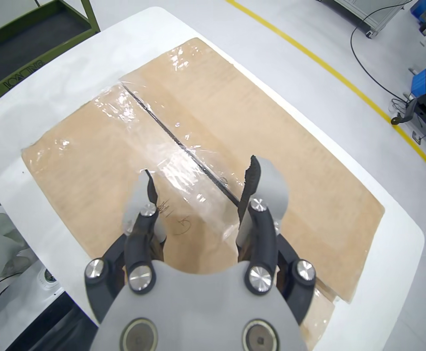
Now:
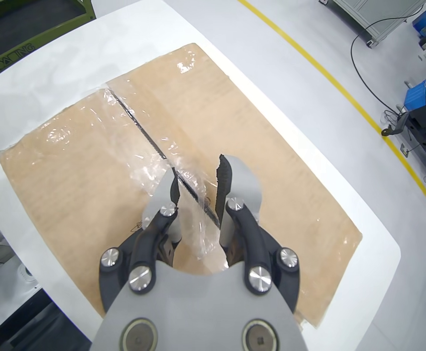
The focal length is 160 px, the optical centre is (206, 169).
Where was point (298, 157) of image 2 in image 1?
[310, 134]
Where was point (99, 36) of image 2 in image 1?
[104, 47]
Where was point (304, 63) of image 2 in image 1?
[303, 58]
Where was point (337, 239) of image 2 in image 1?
[360, 213]
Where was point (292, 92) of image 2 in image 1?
[294, 87]
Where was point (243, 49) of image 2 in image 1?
[240, 50]
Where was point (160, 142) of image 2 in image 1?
[174, 129]
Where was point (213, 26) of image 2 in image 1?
[209, 32]
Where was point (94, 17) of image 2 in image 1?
[99, 31]
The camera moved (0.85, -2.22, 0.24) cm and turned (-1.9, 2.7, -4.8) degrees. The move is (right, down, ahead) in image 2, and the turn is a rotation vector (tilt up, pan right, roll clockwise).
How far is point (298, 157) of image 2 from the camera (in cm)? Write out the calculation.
Match in image 1: (310, 134)
Lens distortion: too large to triangulate
Depth ≈ 17.7 cm
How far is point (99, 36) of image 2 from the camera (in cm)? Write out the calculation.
Match in image 1: (104, 47)
Lens distortion: too large to triangulate
Depth ≈ 34.9 cm
